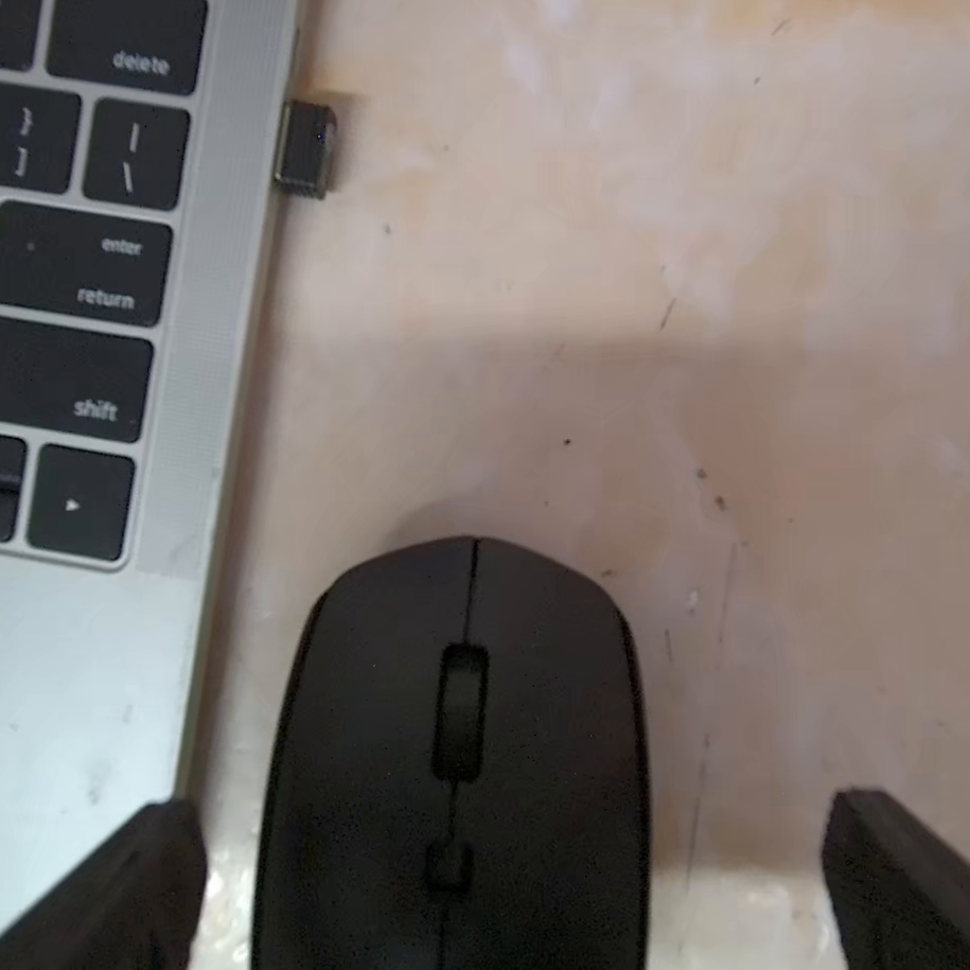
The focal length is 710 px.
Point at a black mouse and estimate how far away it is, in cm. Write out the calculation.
Position in the image: (453, 836)
Endpoints: (264, 816), (649, 816)
Span in pixels = 649 - 264 = 385 px
Physical span ~ 5.4 cm
Distance from the camera = focal length * physical span / span in pixels = 710 * 5.4 / 385 = 10.0 cm
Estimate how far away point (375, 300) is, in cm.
12.7
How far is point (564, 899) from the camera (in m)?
0.096
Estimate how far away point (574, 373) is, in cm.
12.6
